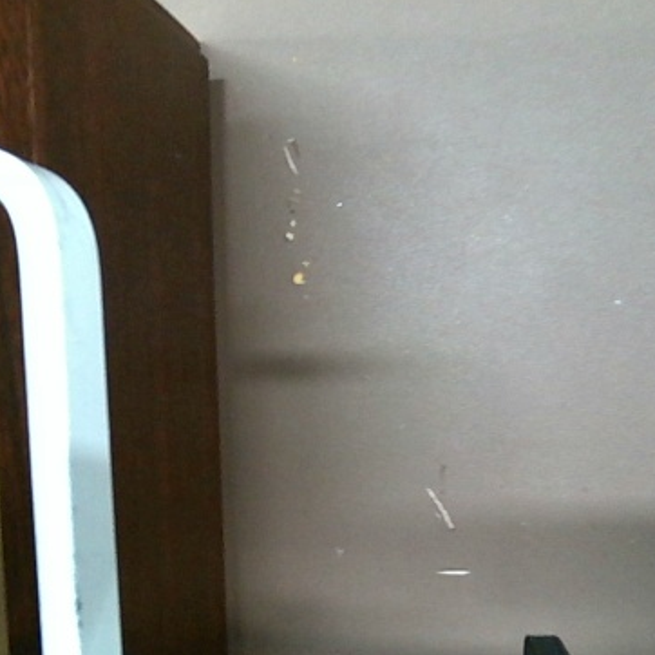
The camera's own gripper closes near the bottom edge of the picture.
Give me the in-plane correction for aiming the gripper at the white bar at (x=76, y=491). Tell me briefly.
It needs 38 mm left and 48 mm up.

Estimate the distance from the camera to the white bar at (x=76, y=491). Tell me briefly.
That's 119 mm.

